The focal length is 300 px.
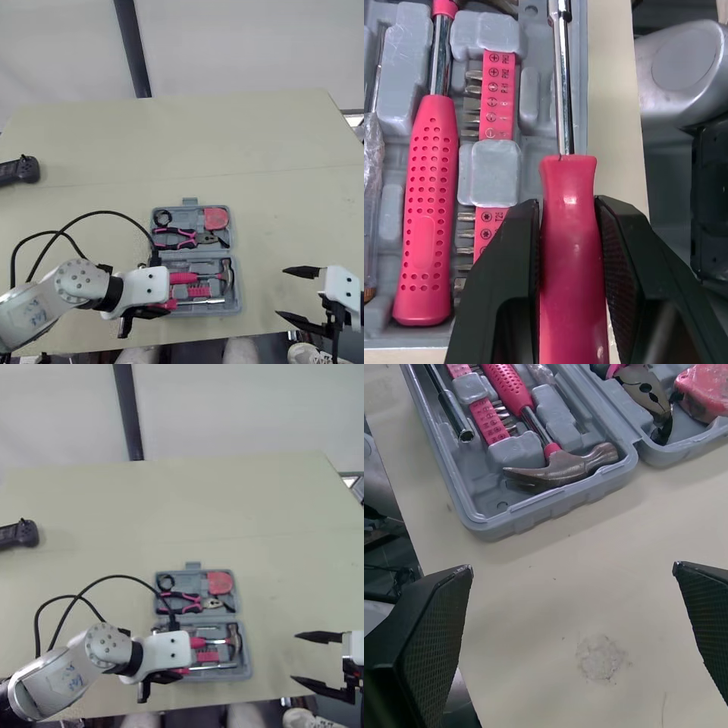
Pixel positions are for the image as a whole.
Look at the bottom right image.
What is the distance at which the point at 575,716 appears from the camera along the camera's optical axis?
143 mm

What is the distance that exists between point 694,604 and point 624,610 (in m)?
0.075

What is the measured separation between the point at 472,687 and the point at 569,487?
12.2cm

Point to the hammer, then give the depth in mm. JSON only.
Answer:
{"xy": [558, 461], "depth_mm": 193}

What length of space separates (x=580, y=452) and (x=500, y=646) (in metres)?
0.137

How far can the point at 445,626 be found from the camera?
7.7cm

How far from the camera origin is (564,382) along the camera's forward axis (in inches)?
9.12

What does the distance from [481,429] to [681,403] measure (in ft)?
0.493

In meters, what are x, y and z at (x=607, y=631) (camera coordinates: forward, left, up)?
(0.159, -0.033, -0.045)

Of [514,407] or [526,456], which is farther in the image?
[514,407]

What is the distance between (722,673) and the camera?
76mm

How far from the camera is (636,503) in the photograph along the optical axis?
0.642ft

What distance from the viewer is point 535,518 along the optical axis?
0.601 feet

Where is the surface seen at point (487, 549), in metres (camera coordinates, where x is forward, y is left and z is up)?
(0.184, 0.036, -0.002)

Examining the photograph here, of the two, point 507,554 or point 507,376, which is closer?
point 507,554

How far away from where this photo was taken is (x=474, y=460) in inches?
8.04

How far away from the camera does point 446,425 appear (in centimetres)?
21.5

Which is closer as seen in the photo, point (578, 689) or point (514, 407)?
point (578, 689)
